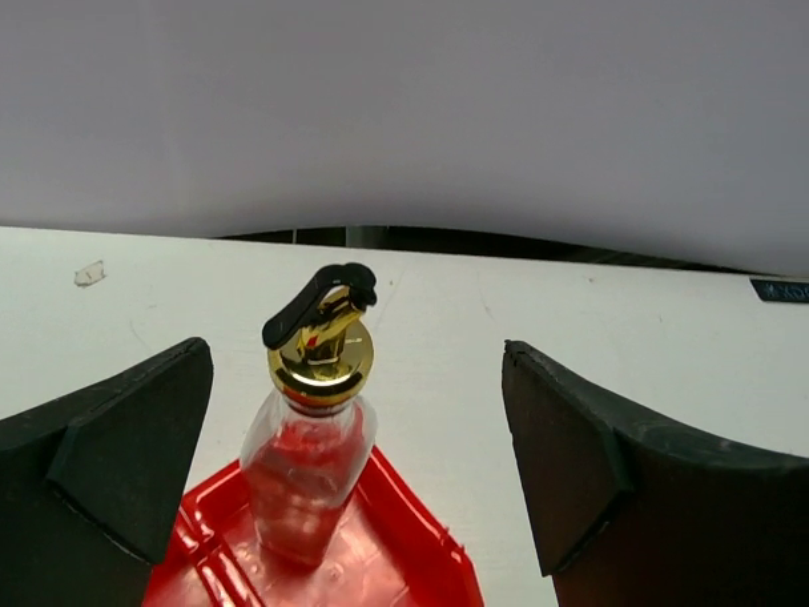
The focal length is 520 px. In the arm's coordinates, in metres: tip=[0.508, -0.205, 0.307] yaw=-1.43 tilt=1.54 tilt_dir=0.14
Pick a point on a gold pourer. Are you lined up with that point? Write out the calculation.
Gold pourer: pixel (322, 368)
Going straight down, the gripper lands at: (342, 391)
Offset right in the image ≈ -0.007 m
Offset up in the image ≈ 0.004 m
Image right, in the arm's axes = (cos(yaw), sin(yaw)) = (cos(-1.43), sin(-1.43)) = (0.140, -0.990)
Image up, in the arm's axes = (-sin(yaw), cos(yaw)) = (0.990, 0.140)
Move = offset right × image right + offset up × image up = -0.007 × (0.140, -0.990) + 0.004 × (0.990, 0.140) = (0.003, 0.007) m
Target = tip + move = (0.508, -0.205) + (0.003, 0.007) = (0.511, -0.198) m
Length of the move = √(0.003² + 0.007²) = 0.008 m
Lined up (within 0.02 m)? 0.008 < 0.02, so yes
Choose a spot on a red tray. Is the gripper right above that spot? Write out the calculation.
Red tray: pixel (411, 574)
Going straight down, the gripper lands at: (342, 391)
Offset right in the image ≈ 0.083 m
Offset up in the image ≈ -0.013 m
Image right, in the arm's axes = (cos(yaw), sin(yaw)) = (cos(-1.43), sin(-1.43)) = (0.140, -0.990)
Image up, in the arm's axes = (-sin(yaw), cos(yaw)) = (0.990, 0.140)
Move = offset right × image right + offset up × image up = 0.083 × (0.140, -0.990) + (-0.013) × (0.990, 0.140) = (-0.001, -0.084) m
Target = tip + move = (0.508, -0.205) + (-0.001, -0.084) = (0.507, -0.289) m
Length of the move = √((-0.001)² + (-0.084)²) = 0.084 m
Lined up (within 0.02 m)? 0.084 ≥ 0.02, so no
